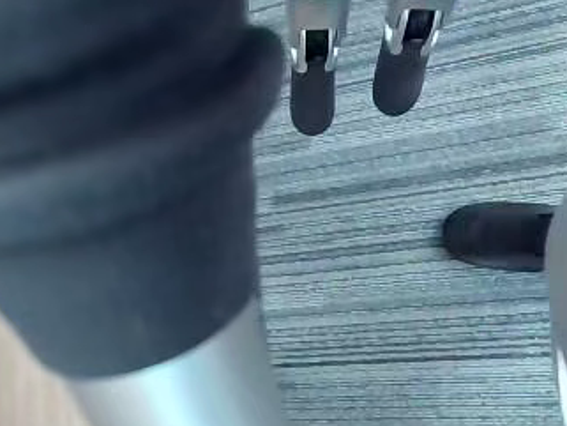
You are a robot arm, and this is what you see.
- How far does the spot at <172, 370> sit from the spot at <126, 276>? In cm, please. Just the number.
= 1.2
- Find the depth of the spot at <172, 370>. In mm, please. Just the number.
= 53
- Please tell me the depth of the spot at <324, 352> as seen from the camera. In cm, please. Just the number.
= 58.2
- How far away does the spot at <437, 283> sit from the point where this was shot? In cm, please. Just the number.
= 56.5
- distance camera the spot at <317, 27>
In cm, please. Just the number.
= 13.3
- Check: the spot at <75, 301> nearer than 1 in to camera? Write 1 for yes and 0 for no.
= 0
